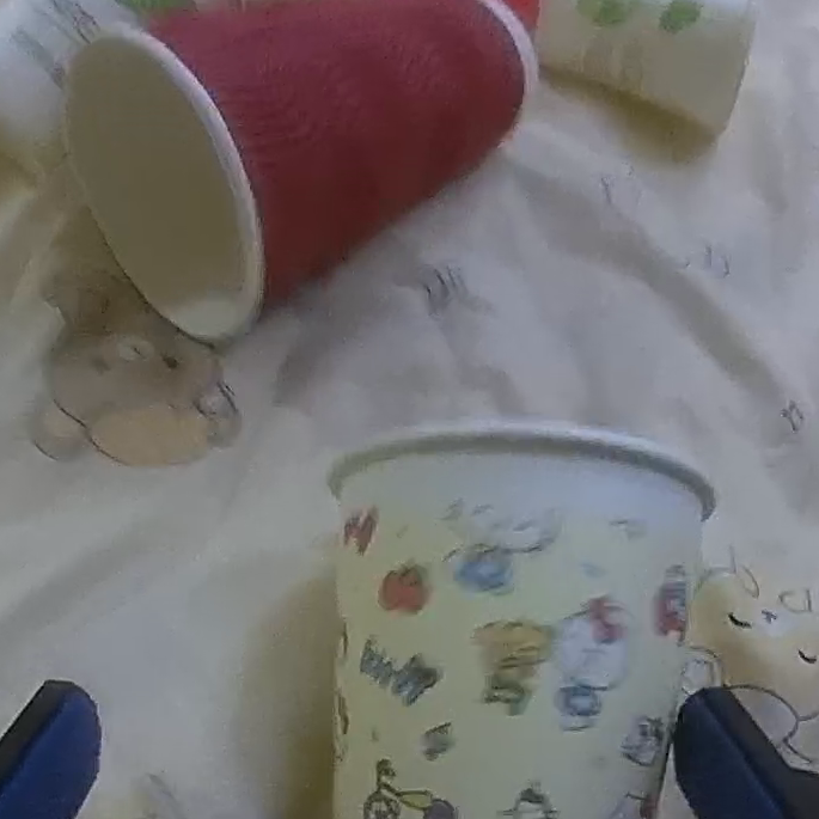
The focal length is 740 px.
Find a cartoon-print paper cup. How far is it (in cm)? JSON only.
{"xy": [514, 564], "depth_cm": 9.8}
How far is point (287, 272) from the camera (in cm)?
17.1
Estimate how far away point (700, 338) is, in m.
0.214
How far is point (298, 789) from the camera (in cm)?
13.3
